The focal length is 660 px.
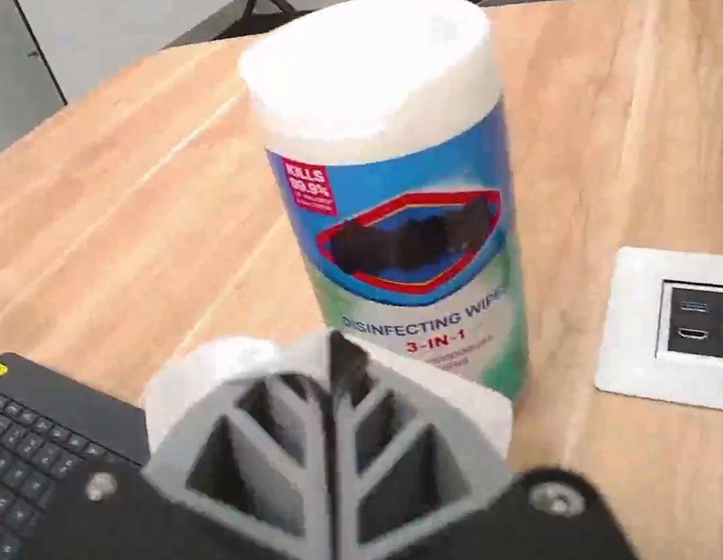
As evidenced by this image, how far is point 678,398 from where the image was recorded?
1.139 ft

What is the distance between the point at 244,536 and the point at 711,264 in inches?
16.29

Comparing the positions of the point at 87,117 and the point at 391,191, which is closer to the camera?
the point at 391,191

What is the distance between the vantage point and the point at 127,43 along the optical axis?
6.882 ft

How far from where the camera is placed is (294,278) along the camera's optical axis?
0.489 m

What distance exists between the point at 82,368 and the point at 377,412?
0.422 meters

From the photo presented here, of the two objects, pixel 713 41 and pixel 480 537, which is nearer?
pixel 480 537

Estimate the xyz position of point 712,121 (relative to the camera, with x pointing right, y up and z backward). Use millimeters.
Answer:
(298, 128, -527)

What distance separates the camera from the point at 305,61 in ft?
0.831

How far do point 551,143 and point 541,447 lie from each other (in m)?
0.298

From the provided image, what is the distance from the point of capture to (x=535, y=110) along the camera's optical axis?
0.599m

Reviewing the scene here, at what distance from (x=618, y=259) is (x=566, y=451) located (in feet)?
0.495

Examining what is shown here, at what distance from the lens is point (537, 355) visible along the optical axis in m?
0.391

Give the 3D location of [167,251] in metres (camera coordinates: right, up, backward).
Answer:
(-0.167, 0.023, -0.554)

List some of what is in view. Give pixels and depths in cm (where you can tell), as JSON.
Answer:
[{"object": "canister", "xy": [389, 197], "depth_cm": 24.7}, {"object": "wipe", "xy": [210, 368]}]

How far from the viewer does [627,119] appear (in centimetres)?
55.5

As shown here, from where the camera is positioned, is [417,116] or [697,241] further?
[697,241]

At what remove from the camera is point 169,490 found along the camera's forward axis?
7.8cm
